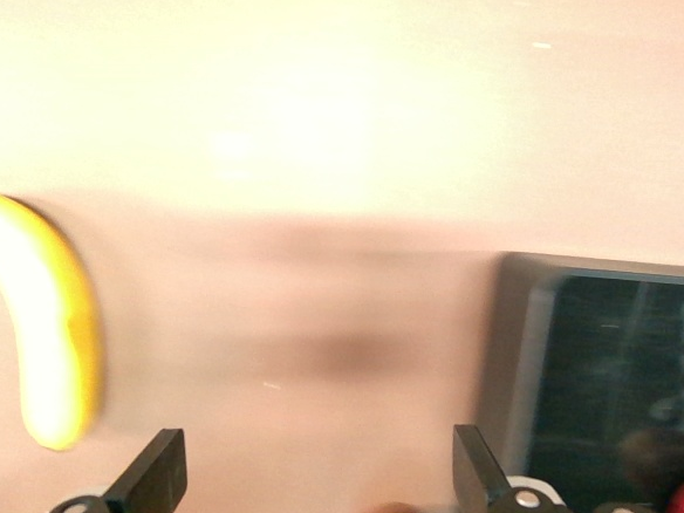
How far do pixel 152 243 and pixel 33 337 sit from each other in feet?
0.309

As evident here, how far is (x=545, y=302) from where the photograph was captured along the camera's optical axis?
300 mm

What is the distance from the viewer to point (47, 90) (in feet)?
0.981

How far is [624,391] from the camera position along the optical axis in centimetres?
33.0

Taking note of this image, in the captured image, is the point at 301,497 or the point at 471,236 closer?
the point at 471,236

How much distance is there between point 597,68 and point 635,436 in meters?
0.270

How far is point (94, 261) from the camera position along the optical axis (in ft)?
1.049

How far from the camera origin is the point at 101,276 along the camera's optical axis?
32.2 cm

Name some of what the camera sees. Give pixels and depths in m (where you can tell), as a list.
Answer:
- box (522, 366)
- curved banana (49, 330): 0.291 m

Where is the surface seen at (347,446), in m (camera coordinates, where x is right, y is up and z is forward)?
(0.004, -0.145, 0.342)

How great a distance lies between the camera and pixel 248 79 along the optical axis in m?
0.296

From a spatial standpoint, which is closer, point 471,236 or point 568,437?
point 471,236

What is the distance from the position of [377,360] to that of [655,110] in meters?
0.252

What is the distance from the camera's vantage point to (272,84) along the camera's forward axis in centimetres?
29.6

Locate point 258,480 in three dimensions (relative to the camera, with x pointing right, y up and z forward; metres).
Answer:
(-0.065, -0.174, 0.348)

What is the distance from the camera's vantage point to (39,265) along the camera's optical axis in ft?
0.948

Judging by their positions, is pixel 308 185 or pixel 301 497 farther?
pixel 301 497

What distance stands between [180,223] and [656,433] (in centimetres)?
38.5
